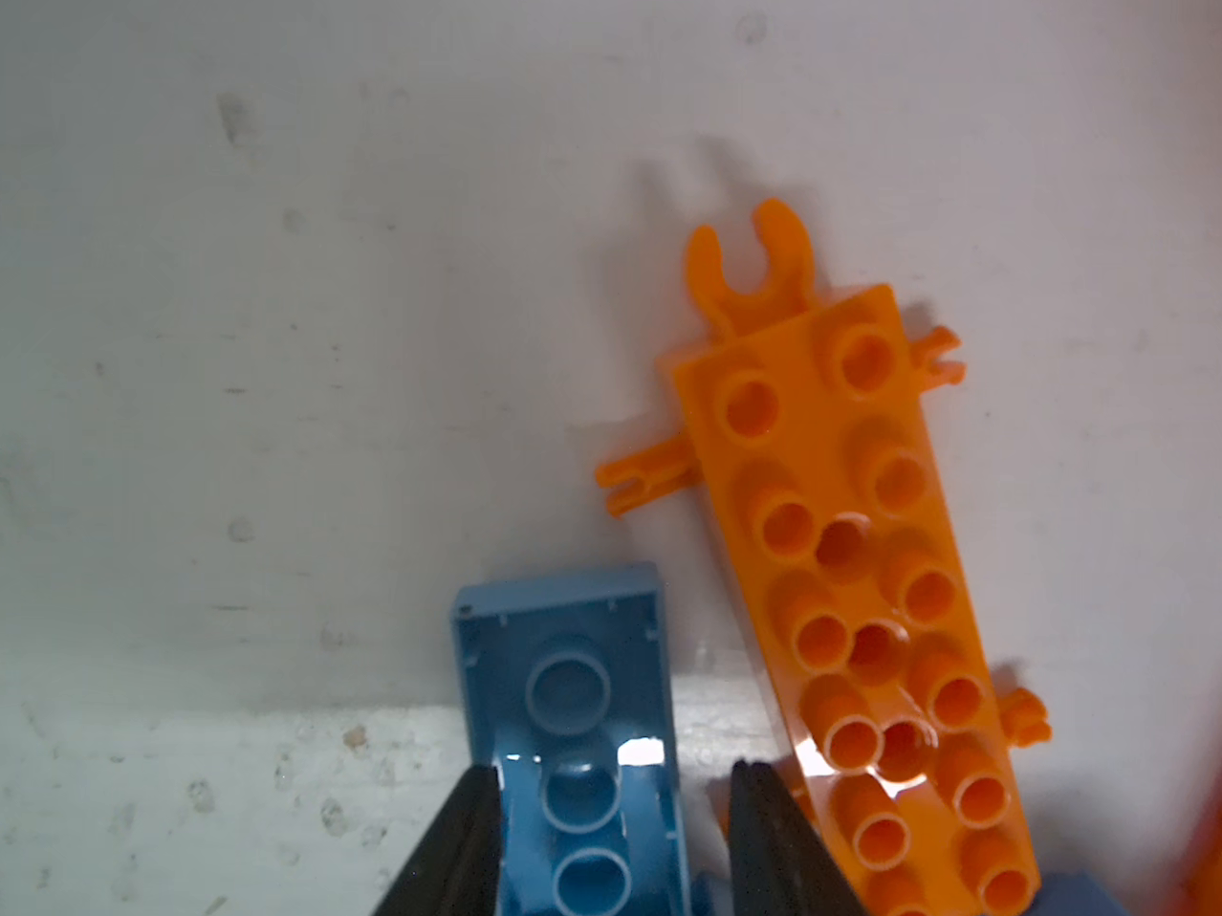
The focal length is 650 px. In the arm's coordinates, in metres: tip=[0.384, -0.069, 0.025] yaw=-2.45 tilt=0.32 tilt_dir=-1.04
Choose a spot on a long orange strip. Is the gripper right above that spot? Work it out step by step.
Long orange strip: at (857, 584)
Going straight down, the gripper lands at: (614, 777)
Error right in the picture ≈ 0.035 m
Error up in the picture ≈ 0.030 m
Picture right, in the arm's axes = (cos(yaw), sin(yaw)) = (cos(-2.45), sin(-2.45)) = (-0.770, -0.638)
Picture up, in the arm's axes = (-sin(yaw), cos(yaw)) = (0.638, -0.770)
Move = error right * picture right + error up * picture up = 0.035 * (-0.770, -0.638) + 0.030 * (0.638, -0.770) = (-0.008, -0.045) m
Goal = tip + move = (0.384, -0.069) + (-0.008, -0.045) = (0.376, -0.114) m
Distance to move = sqrt((-0.008)^2 + (-0.045)^2) = 0.046 m
Lined up (within 0.02 m)? 0.046 >= 0.02, so no
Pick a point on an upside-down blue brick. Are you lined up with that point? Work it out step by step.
Upside-down blue brick: at (575, 664)
Going straight down, the gripper lands at: (614, 777)
Error right in the picture ≈ -0.006 m
Error up in the picture ≈ 0.018 m
Picture right, in the arm's axes = (cos(yaw), sin(yaw)) = (cos(-2.45), sin(-2.45)) = (-0.770, -0.638)
Picture up, in the arm's axes = (-sin(yaw), cos(yaw)) = (0.638, -0.770)
Move = error right * picture right + error up * picture up = -0.006 * (-0.770, -0.638) + 0.018 * (0.638, -0.770) = (0.016, -0.010) m
Goal = tip + move = (0.384, -0.069) + (0.016, -0.010) = (0.400, -0.079) m
Distance to move = sqrt(0.016^2 + (-0.010)^2) = 0.019 m
Lined up (within 0.02 m)? 0.019 < 0.02, so yes
